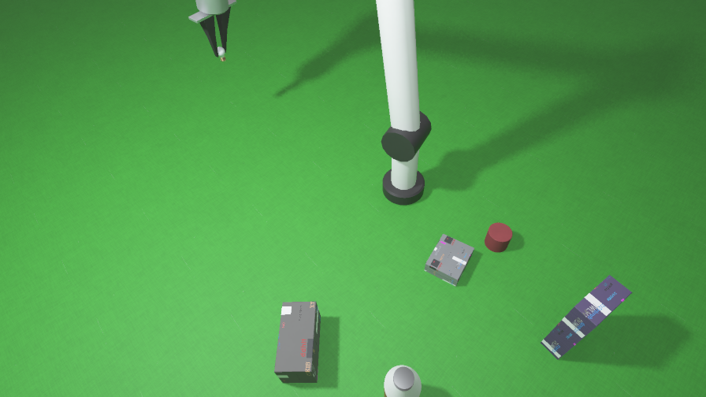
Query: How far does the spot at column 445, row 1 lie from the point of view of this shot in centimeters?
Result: Approx. 150.8 centimeters.
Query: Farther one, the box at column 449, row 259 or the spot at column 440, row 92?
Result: The spot at column 440, row 92.
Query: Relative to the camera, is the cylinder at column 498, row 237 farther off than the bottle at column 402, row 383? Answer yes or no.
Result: Yes.
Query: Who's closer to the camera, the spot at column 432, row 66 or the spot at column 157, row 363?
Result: The spot at column 157, row 363.
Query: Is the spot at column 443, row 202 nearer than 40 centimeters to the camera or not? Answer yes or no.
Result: No.
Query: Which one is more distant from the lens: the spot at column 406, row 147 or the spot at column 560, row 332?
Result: The spot at column 406, row 147.
